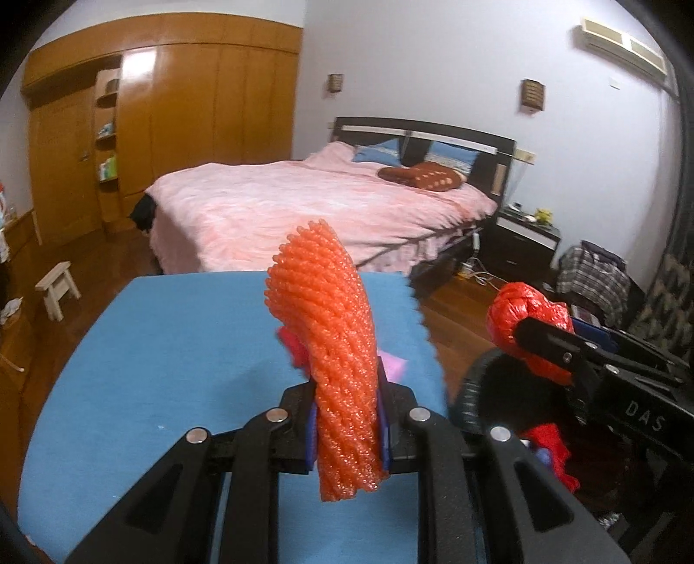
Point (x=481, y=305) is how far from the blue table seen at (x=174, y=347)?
About 1.494 m.
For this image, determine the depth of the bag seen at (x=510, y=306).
Roughly 0.135 m from the viewpoint.
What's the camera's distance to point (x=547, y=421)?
Roughly 0.340 m.
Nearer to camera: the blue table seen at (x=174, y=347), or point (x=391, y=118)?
Closer: the blue table seen at (x=174, y=347)
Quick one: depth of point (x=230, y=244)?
Estimated at 0.585 m.
